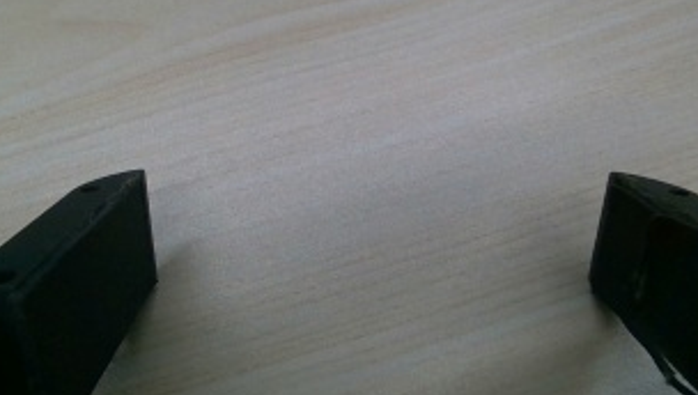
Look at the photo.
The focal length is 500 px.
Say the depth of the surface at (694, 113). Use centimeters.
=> Its depth is about 12.3cm.
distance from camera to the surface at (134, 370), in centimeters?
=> Depth: 9.8cm.
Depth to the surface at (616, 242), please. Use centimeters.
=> I'd estimate 8.7cm.
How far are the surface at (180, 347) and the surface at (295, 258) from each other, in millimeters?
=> Straight line: 29mm.
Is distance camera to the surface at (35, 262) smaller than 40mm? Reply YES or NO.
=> NO
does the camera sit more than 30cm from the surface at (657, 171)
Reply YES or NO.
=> NO
